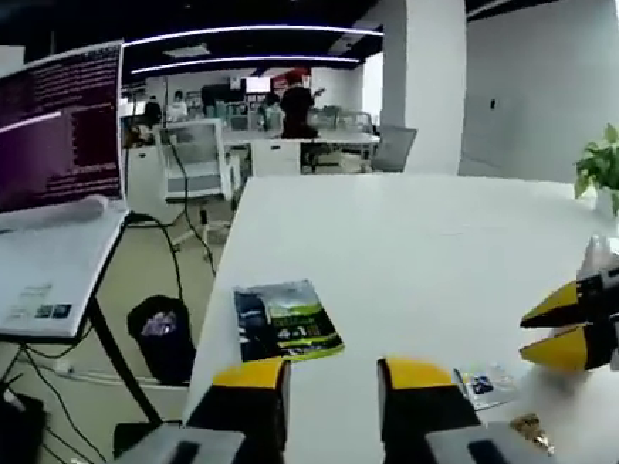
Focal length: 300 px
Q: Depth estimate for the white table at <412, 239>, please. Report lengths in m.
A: 0.611 m
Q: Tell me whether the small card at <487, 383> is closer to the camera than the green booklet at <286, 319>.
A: yes
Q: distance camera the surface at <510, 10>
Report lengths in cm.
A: 231.5 cm
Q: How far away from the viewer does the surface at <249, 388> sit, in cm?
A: 8.9 cm
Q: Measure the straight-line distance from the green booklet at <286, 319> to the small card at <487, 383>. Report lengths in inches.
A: 10.2 in
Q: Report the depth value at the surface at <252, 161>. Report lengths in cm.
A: 240.5 cm
